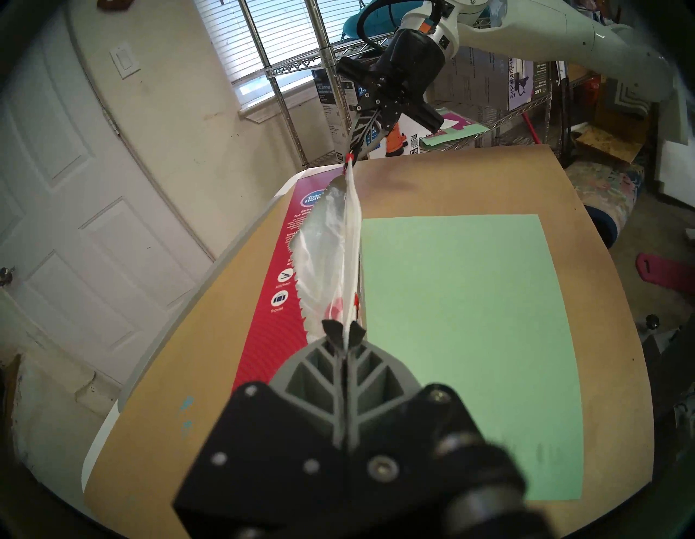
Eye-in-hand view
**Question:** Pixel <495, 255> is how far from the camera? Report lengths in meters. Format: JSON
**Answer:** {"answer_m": 0.259}

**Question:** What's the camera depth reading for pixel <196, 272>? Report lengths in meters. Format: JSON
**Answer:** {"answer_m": 1.143}

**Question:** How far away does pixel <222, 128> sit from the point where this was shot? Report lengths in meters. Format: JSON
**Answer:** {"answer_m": 0.902}

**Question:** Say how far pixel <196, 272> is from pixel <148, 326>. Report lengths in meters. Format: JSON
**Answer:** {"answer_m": 0.371}

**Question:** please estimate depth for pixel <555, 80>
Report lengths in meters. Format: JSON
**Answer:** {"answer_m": 1.070}

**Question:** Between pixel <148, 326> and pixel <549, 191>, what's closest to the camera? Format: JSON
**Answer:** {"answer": "pixel <549, 191>"}

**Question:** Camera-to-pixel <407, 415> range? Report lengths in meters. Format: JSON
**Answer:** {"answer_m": 0.067}

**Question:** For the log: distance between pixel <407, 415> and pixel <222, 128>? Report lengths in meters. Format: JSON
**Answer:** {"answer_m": 1.105}

